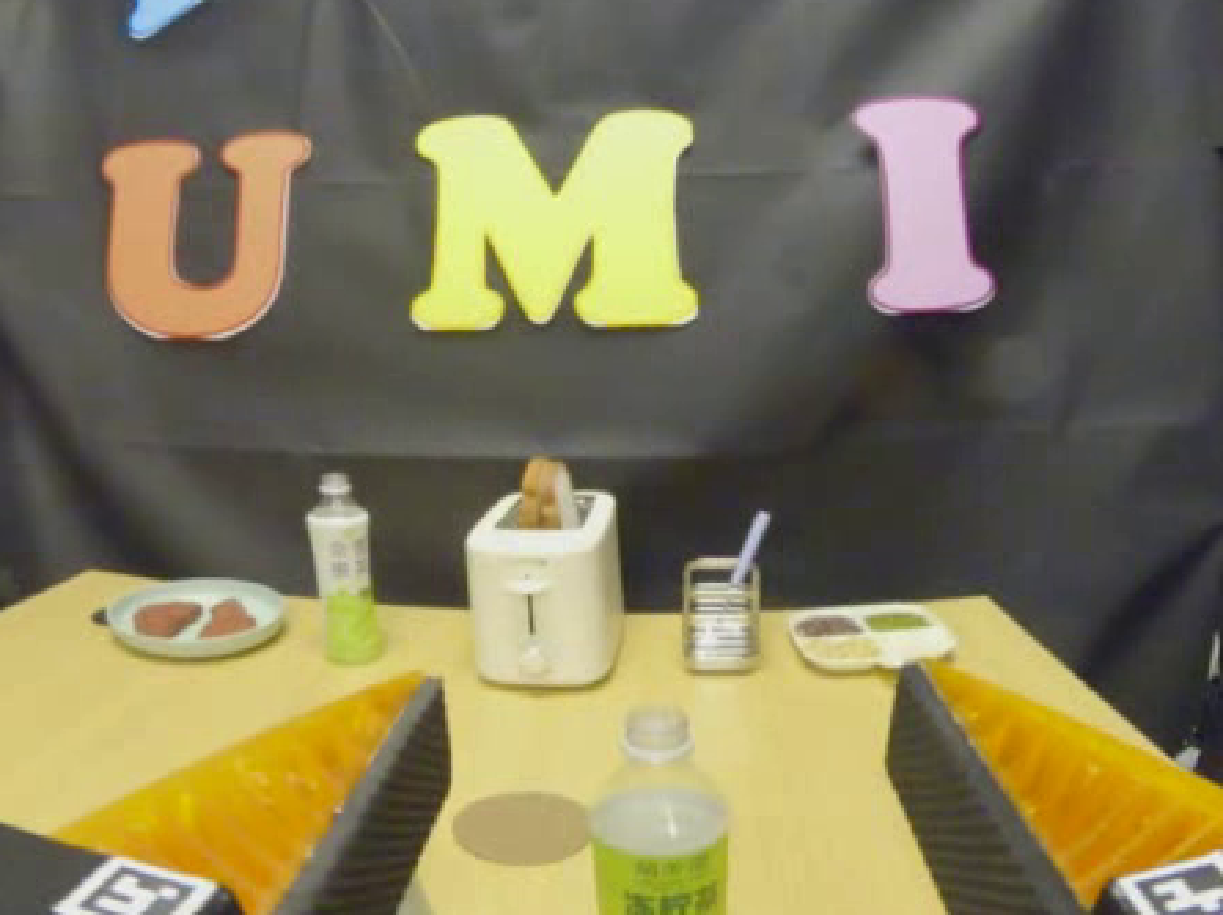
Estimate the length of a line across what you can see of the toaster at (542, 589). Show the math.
Real size ~ 13.4 cm
Endpoints: (467, 594), (621, 585)
Size in the image = sqrt((621 - 467)**2 + (594 - 585)**2) = 154 px
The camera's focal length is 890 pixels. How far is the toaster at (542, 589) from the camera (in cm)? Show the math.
Depth = focal length * real size / size in the image = 890 * 13.4 / 154 = 77.4 cm
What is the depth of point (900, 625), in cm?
83.7
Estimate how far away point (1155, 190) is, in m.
1.03
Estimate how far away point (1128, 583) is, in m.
1.00
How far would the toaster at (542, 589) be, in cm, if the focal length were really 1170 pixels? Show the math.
Depth = focal length * real size / size in the image = 1170 * 13.4 / 154 = 101.8 cm
